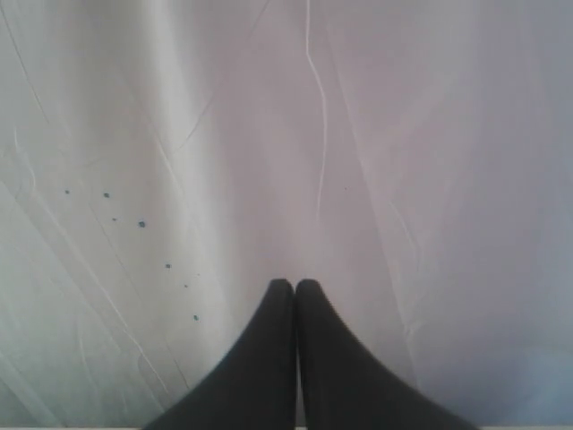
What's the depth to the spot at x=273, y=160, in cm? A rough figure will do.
Close to 54 centimeters.
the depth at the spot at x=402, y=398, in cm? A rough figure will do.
7 centimeters, roughly.
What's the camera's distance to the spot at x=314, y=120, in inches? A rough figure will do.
The depth is 20 inches.
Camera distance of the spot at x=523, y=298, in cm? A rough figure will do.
56 centimeters from the camera.
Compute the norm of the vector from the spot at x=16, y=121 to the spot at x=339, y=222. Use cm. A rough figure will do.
Best guess: 46 centimeters.
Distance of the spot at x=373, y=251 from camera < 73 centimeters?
Yep
